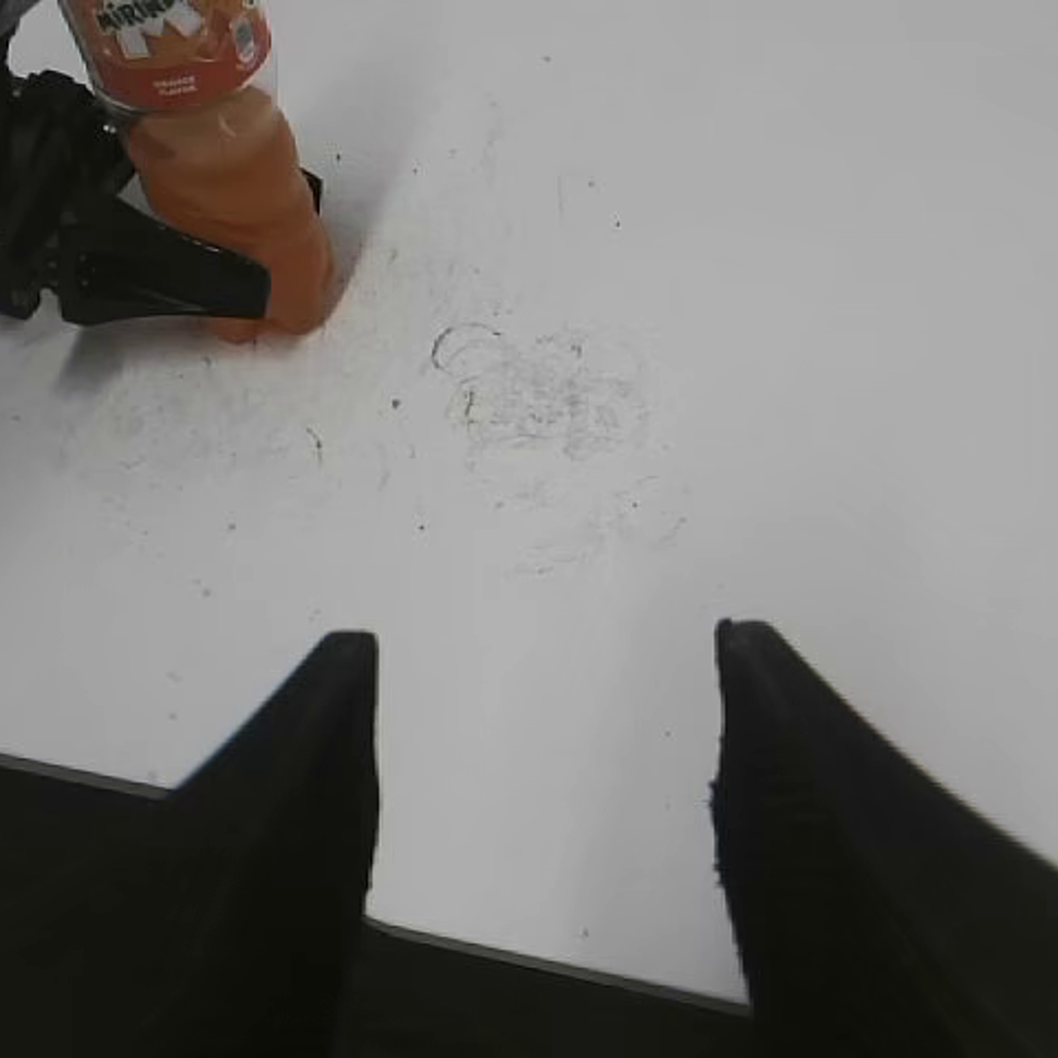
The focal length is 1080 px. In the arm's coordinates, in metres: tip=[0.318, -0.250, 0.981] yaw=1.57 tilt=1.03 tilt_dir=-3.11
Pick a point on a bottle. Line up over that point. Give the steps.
Bottle: at (184, 67)
Where the gripper would land: (586, 1020)
Offset right in the image ≈ -0.105 m
Offset up in the image ≈ 0.234 m
Image right, in the arm's axes = (cos(yaw), sin(yaw)) = (cos(1.57), sin(1.57)) = (0.001, 1.000)
Image up, in the arm's axes = (-sin(yaw), cos(yaw)) = (-1.000, 0.001)
Move = offset right × image right + offset up × image up = -0.105 × (0.001, 1.000) + 0.234 × (-1.000, 0.001) = (-0.234, -0.105) m
Goal = tip + move = (0.318, -0.250) + (-0.234, -0.105) = (0.084, -0.355) m
Length of the move = √((-0.234)² + (-0.105)²) = 0.256 m
Already lined up (within 0.02 m)? 0.256 ≥ 0.02, so no
